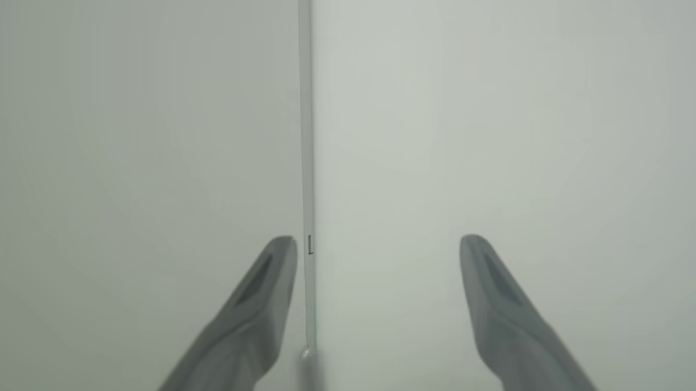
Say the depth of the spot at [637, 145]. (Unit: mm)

Roughly 503mm.

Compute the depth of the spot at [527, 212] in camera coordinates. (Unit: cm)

Somewhere near 58.9cm.

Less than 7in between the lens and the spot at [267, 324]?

yep

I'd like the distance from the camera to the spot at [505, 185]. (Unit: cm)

Approximately 60.3cm.

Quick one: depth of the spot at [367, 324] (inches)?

30.4in.

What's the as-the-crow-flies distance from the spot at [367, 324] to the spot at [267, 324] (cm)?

approx 72.5cm

